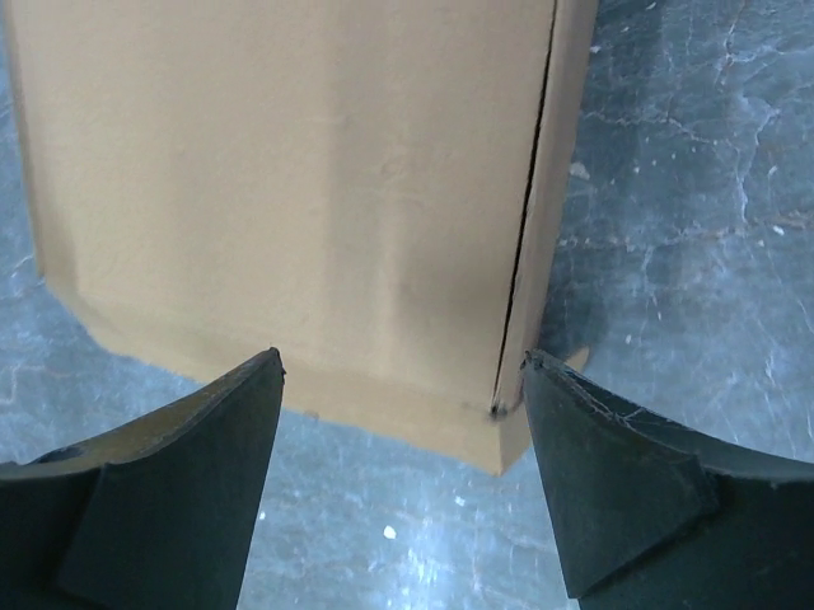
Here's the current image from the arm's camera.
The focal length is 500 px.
1. camera to the ready-made brown cardboard box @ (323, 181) distance pls
No need to be exact.
182 millimetres
2. Is the ready-made brown cardboard box right of the gripper or left of it?
Left
